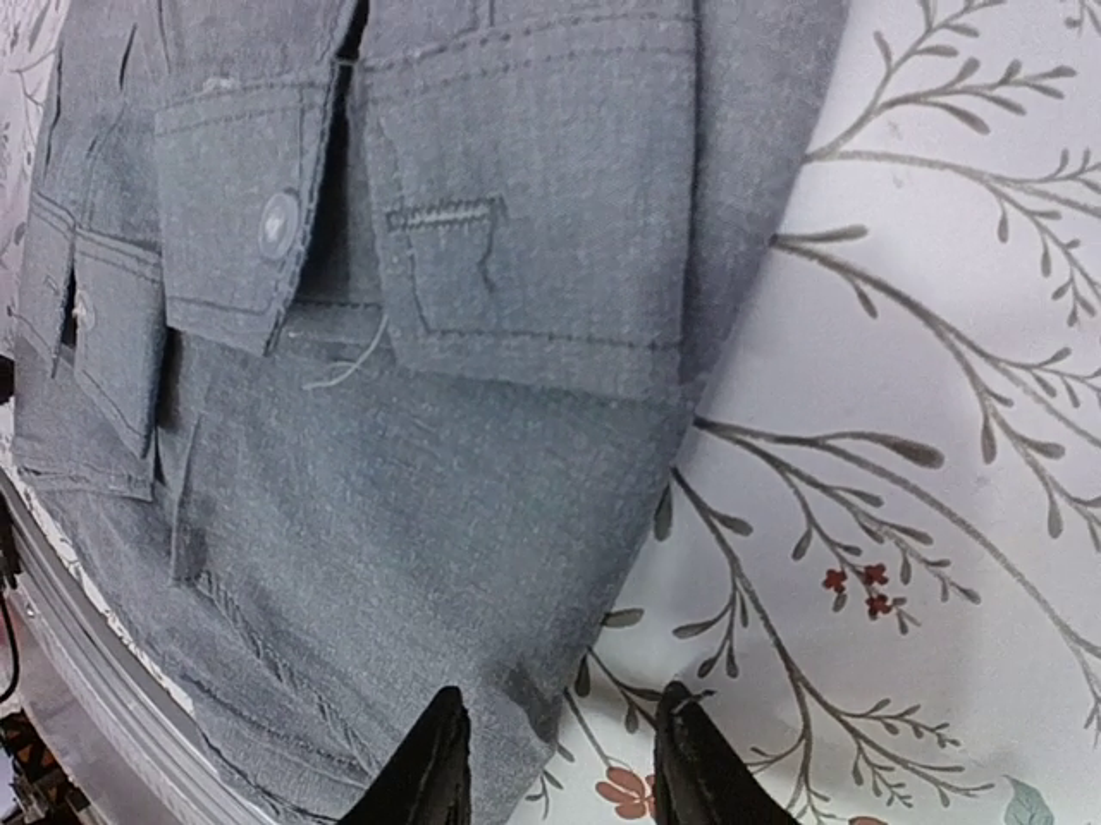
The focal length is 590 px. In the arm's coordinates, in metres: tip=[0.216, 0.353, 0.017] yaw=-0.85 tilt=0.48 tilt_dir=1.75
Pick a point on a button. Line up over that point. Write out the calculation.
Button: pixel (281, 210)
Going straight down, the gripper lands at: (572, 692)
Gap right in the image: about -0.047 m
Gap up in the image: about 0.086 m
Image right, in the arm's axes = (cos(yaw), sin(yaw)) = (cos(-0.85), sin(-0.85)) = (0.660, -0.751)
Image up, in the arm's axes = (-sin(yaw), cos(yaw)) = (0.751, 0.660)
Move = gap right * image right + gap up * image up = -0.047 * (0.660, -0.751) + 0.086 * (0.751, 0.660) = (0.034, 0.092) m
New position = tip + move = (0.216, 0.353) + (0.034, 0.092) = (0.250, 0.445) m
Length of the move = sqrt(0.034^2 + 0.092^2) = 0.098 m
Lined up before the move (within 0.02 m)? 0.098 >= 0.02, so no
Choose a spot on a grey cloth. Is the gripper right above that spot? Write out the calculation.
Grey cloth: pixel (381, 293)
Going straight down, the gripper lands at: (572, 692)
Gap right in the image: about -0.029 m
Gap up in the image: about 0.070 m
Image right, in the arm's axes = (cos(yaw), sin(yaw)) = (cos(-0.85), sin(-0.85)) = (0.660, -0.751)
Image up, in the arm's axes = (-sin(yaw), cos(yaw)) = (0.751, 0.660)
Move = gap right * image right + gap up * image up = -0.029 * (0.660, -0.751) + 0.070 * (0.751, 0.660) = (0.033, 0.068) m
New position = tip + move = (0.216, 0.353) + (0.033, 0.068) = (0.249, 0.421) m
Length of the move = sqrt(0.033^2 + 0.068^2) = 0.076 m
Lined up (within 0.02 m)? 0.076 >= 0.02, so no
